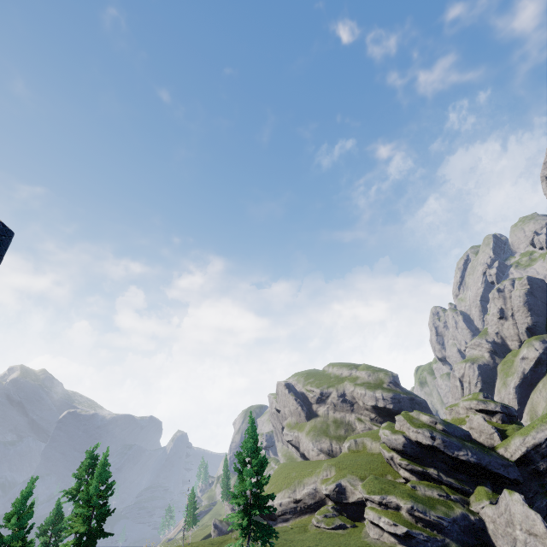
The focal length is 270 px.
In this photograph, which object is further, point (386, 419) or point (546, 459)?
point (386, 419)

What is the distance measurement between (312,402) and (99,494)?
58764mm

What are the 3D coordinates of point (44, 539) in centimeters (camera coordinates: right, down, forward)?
(-3310, 3854, 3959)

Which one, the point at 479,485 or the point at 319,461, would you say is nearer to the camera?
the point at 479,485

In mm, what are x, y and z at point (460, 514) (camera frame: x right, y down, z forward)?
(25477, 32823, 37312)

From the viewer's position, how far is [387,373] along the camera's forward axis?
7669 cm

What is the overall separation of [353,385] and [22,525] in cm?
6877

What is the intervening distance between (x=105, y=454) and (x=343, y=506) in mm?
39817

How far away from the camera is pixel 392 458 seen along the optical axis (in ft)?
153

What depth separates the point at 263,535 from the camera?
2569 centimetres

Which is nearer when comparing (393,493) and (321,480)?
(393,493)

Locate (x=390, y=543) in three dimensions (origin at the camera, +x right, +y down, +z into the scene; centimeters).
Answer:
(1569, 3626, 3678)

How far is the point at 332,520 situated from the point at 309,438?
26.2 meters

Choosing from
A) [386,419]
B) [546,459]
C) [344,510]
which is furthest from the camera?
[386,419]

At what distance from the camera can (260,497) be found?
85.9 feet

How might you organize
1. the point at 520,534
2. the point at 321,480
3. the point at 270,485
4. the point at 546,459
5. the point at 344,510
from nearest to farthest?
the point at 520,534 < the point at 546,459 < the point at 344,510 < the point at 321,480 < the point at 270,485

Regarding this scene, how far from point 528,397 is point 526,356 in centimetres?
1016

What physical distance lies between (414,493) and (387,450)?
7.90 m

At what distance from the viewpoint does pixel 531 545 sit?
31.9m

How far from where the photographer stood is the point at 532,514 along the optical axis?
32781 mm

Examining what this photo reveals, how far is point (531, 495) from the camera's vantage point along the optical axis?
129ft

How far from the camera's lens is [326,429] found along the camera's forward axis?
70062mm

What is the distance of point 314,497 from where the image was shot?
163ft
